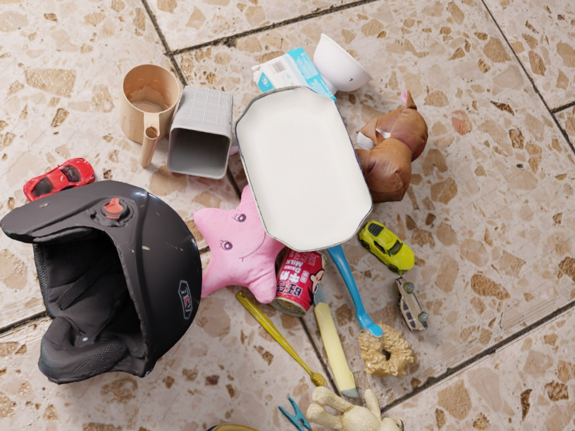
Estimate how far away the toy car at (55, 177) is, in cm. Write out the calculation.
Edges: (23, 188), (92, 167)
Real size across the view ≈ 10.7 cm
Size in pixels = √((92 - 23)² + (188 - 167)²) = 72 px
Focal length ≈ 610 px
Depth = focal length · real size / size in pixels = 610 · 10.7 / 72 = 90.7 cm
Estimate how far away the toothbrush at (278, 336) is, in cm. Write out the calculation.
Edges: (238, 292), (324, 386)
Real size across the view ≈ 19.1 cm
Size in pixels = √((324 - 238)² + (386 - 292)²) = 127 px
Depth = focal length · real size / size in pixels = 610 · 19.1 / 127 = 91.7 cm
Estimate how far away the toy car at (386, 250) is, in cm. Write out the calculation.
Edges: (363, 226), (412, 267)
Real size across the view ≈ 10.4 cm
Size in pixels = √((412 - 363)² + (267 - 226)²) = 64 px
Depth = focal length · real size / size in pixels = 610 · 10.4 / 64 = 99.1 cm
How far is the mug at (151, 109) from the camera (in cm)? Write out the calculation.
Edges: (171, 73), (140, 163)
Real size across the view ≈ 14.4 cm
Size in pixels = √((171 - 140)² + (163 - 73)²) = 95 px
Depth = focal length · real size / size in pixels = 610 · 14.4 / 95 = 92.5 cm
